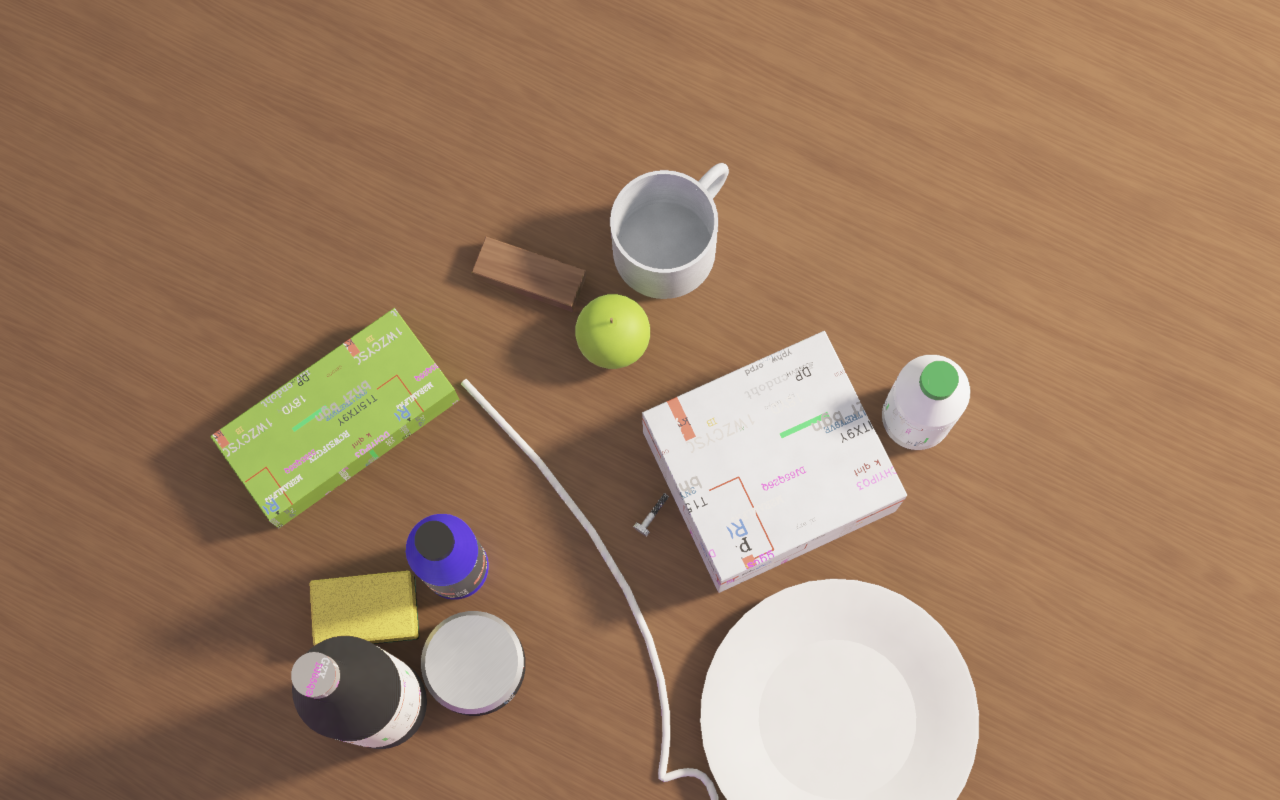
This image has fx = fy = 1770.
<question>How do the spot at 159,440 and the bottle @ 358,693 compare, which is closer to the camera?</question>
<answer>The bottle @ 358,693.</answer>
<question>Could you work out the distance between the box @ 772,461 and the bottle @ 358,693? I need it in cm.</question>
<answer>40 cm.</answer>
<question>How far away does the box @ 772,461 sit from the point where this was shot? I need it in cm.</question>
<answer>146 cm.</answer>
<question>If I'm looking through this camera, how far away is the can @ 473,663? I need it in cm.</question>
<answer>146 cm.</answer>
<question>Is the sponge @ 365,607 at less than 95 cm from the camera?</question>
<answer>No.</answer>
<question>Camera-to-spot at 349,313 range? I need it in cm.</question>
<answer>157 cm.</answer>
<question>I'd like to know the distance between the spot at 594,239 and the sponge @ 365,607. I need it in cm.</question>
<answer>38 cm.</answer>
